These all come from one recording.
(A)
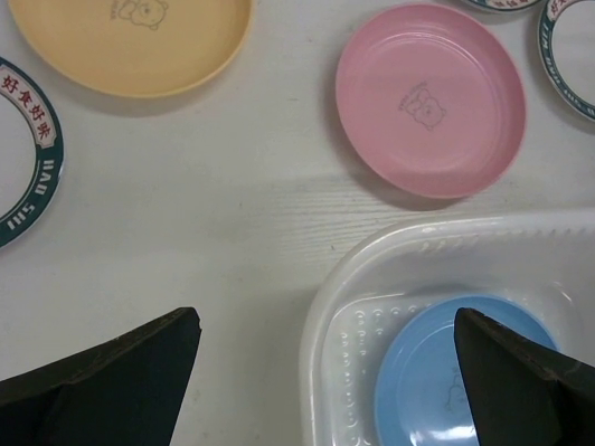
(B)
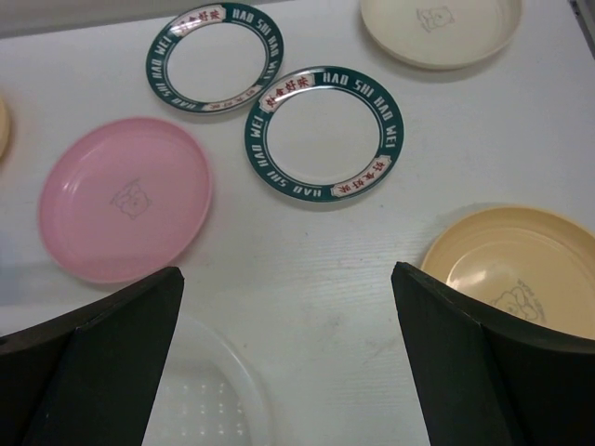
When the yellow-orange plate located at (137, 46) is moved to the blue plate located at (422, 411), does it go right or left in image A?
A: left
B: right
B
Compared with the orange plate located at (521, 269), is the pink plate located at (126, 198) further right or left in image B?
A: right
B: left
B
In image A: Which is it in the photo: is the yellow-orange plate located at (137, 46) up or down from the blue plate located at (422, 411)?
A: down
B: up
B
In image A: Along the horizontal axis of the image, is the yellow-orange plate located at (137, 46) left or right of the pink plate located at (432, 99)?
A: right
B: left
B
